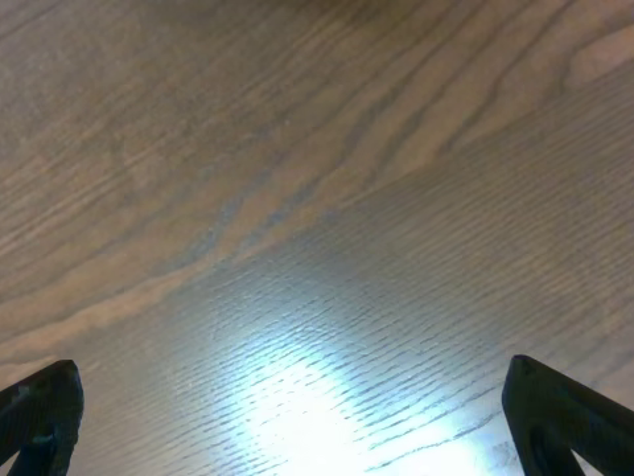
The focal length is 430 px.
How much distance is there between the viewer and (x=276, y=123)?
10.03 inches

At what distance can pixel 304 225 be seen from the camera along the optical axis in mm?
263

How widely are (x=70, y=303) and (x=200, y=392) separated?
105 mm

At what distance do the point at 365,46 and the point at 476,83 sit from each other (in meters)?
0.067

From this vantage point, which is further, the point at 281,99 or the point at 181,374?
the point at 181,374

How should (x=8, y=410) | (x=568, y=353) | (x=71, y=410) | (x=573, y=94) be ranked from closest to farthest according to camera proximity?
(x=8, y=410) < (x=71, y=410) < (x=573, y=94) < (x=568, y=353)

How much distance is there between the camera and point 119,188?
263mm

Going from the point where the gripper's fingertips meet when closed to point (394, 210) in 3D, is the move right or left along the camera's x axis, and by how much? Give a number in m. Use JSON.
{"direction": "right", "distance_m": 0.052}

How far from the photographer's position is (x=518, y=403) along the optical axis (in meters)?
0.093

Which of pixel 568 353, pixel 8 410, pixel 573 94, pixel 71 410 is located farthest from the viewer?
pixel 568 353

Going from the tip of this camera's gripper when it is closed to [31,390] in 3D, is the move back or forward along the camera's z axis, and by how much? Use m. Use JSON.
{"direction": "back", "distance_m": 0.020}

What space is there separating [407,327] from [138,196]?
0.616ft

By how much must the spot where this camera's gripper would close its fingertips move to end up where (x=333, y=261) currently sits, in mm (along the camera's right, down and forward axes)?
(16, -20, 171)

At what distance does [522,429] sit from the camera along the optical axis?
0.092m

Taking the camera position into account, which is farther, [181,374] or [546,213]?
[181,374]

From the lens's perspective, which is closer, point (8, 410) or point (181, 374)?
point (8, 410)

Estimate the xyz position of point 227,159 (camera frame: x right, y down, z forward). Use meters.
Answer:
(-0.055, -0.048, 0.259)

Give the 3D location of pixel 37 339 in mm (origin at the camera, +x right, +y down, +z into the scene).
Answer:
(-191, 69, 280)

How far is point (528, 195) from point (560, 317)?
0.078m

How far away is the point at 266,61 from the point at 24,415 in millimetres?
224

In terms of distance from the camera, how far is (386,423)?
281 millimetres

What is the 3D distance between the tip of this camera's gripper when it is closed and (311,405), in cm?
20.1

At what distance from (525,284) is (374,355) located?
0.100 metres

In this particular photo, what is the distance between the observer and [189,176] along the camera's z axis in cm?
26.1

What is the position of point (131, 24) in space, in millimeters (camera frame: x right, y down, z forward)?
(-111, -128, 248)

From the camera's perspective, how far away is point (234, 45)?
24.9 centimetres

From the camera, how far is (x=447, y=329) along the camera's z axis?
27.0cm
